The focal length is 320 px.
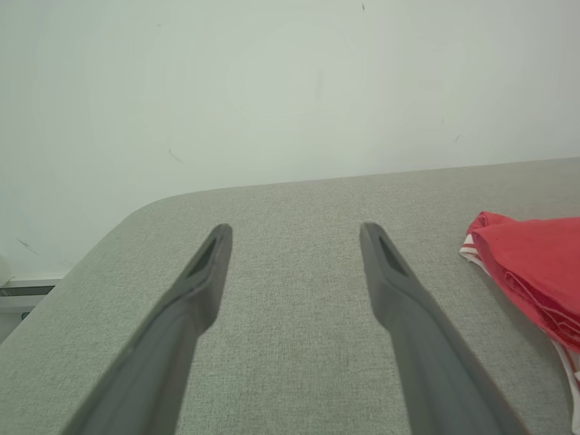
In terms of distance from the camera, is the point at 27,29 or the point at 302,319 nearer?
the point at 302,319

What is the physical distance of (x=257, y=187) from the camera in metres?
0.518

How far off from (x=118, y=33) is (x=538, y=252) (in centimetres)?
73.3

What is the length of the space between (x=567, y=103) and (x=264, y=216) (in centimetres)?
65.1

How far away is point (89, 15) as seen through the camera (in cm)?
58.6

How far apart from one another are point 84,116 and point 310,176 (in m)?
0.495

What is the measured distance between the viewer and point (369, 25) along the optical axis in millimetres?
571

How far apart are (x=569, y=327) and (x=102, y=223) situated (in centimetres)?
87.8

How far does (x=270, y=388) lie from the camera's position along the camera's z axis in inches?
8.56

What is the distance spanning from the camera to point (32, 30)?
601 mm

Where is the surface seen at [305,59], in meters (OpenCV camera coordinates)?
(0.029, -0.297, 0.602)

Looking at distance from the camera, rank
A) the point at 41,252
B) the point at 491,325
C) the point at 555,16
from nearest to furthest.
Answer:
the point at 491,325
the point at 555,16
the point at 41,252

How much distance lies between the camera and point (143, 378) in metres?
0.060

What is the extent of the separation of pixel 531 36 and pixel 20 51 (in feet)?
3.202

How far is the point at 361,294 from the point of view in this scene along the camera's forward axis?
272 mm

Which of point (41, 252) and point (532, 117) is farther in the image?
point (41, 252)

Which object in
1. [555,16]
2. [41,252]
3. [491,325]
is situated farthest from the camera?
[41,252]

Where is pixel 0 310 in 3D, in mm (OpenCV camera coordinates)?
(-757, 244, 802)

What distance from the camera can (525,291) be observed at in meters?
0.225

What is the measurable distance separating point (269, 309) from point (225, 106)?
1.624 feet

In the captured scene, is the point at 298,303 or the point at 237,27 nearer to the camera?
the point at 298,303

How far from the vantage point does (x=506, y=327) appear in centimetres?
22.9

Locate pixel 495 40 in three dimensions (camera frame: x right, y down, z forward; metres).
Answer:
(0.372, -0.322, 0.569)
